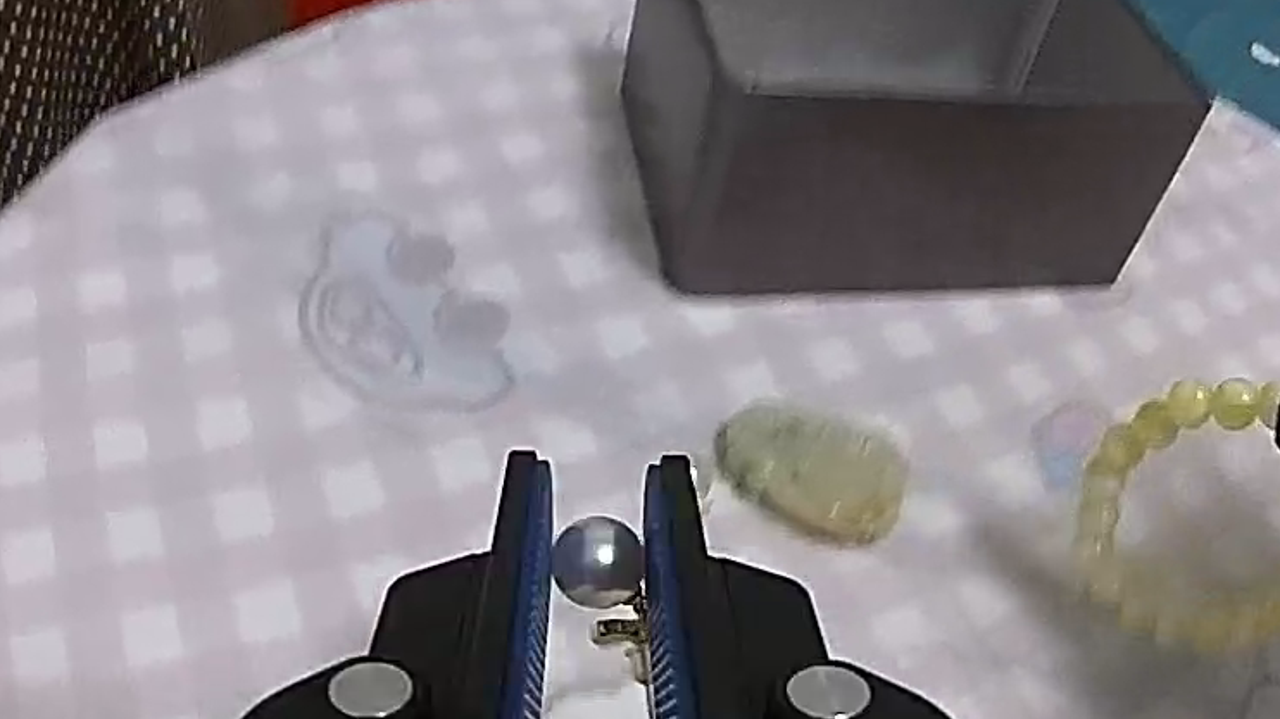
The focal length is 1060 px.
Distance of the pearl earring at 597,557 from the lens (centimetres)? 12.1
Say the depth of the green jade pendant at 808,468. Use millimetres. 229
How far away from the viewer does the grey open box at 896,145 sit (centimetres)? 24.2
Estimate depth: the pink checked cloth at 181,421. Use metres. 0.223
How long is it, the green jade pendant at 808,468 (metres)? 0.045
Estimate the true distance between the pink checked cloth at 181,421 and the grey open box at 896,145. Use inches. 6.9
